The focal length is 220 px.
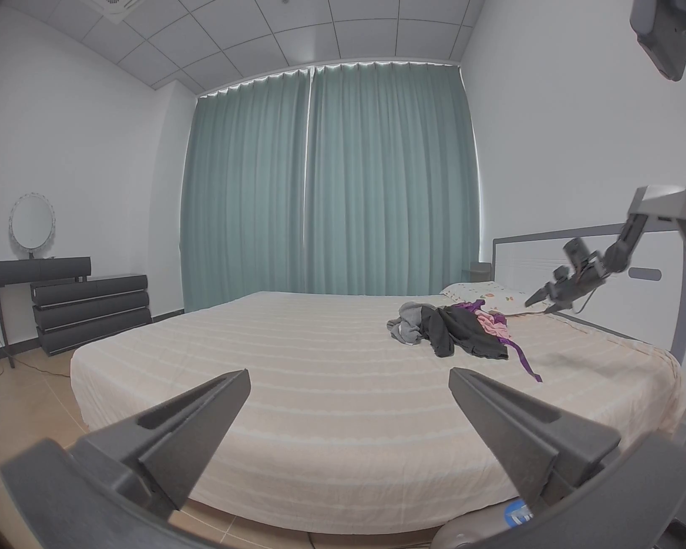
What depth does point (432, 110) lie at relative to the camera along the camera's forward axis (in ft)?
5.792

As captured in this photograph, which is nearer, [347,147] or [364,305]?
[364,305]

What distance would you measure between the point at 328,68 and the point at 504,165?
2120 mm

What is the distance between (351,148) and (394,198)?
65.5 cm

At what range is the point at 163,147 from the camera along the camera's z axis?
181.8 cm

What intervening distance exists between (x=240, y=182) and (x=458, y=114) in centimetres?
240.7

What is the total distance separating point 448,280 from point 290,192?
1.771m

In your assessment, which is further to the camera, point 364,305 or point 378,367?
point 364,305

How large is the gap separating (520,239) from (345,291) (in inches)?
59.36

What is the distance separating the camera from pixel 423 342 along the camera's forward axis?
29.27 inches

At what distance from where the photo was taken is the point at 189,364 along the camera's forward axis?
534 millimetres

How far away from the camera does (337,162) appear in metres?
1.958

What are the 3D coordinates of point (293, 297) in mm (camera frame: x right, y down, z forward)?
(-367, 173, 1606)

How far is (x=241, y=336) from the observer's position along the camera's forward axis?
0.788 m

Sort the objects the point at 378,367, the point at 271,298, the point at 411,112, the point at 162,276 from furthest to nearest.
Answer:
1. the point at 162,276
2. the point at 411,112
3. the point at 271,298
4. the point at 378,367

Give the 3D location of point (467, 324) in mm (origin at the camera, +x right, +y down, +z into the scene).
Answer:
(460, 188, 730)

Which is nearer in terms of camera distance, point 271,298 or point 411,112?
point 271,298

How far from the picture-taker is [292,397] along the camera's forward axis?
449 millimetres

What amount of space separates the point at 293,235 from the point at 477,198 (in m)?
1.833

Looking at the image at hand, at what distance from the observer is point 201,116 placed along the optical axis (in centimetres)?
211.2

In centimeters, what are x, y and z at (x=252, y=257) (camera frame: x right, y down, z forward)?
(-94.5, -17.1, 217.4)

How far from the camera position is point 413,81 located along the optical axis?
68.92 inches

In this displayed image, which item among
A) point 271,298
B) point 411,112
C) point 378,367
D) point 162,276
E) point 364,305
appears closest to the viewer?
point 378,367
